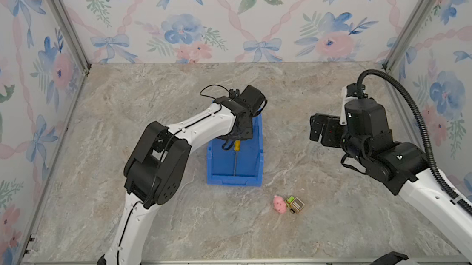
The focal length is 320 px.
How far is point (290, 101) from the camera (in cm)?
112.3
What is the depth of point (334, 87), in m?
1.162
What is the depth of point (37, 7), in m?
0.958
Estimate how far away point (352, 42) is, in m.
1.182
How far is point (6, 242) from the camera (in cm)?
81.7
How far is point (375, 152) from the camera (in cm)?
57.4
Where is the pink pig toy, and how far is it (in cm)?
(278, 203), 86.1 cm
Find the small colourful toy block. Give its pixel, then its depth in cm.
(294, 205), 85.2 cm
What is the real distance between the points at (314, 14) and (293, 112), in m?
0.345
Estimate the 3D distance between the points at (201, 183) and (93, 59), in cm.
67.5
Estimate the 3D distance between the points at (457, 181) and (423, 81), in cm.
33.3
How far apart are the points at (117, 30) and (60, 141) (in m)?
0.429
